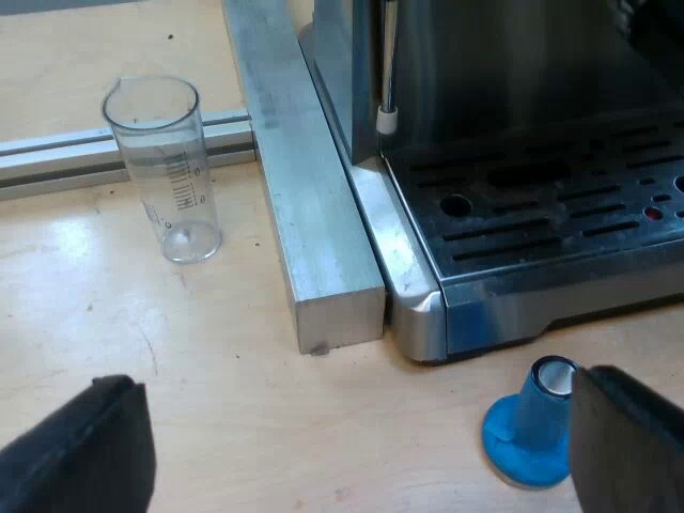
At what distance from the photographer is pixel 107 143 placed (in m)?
0.473

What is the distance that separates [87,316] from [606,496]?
363 mm

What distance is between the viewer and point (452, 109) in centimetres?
40.6

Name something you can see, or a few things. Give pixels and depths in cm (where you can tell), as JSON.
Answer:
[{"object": "bar", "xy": [310, 214], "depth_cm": 39.4}, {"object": "glass", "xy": [166, 171]}, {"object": "blue tamper", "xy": [524, 428], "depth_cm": 31.8}]

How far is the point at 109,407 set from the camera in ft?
0.330

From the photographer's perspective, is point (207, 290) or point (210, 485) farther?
point (207, 290)

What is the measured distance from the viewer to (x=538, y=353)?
15.17 inches

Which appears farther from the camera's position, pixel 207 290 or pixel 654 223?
pixel 207 290

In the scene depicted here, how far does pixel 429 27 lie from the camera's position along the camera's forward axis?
35.7cm

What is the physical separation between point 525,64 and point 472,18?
5.3cm

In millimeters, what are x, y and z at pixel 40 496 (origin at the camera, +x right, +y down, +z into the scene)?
(-39, 28, 81)

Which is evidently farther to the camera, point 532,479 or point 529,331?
point 529,331

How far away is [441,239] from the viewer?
1.212 feet

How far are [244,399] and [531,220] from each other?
0.195 meters

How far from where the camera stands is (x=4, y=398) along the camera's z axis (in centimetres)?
36.8

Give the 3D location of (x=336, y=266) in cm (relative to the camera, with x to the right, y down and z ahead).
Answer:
(-0.8, -0.3, 36.5)

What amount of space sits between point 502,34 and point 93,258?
0.968ft

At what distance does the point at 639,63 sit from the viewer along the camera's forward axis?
0.414 meters
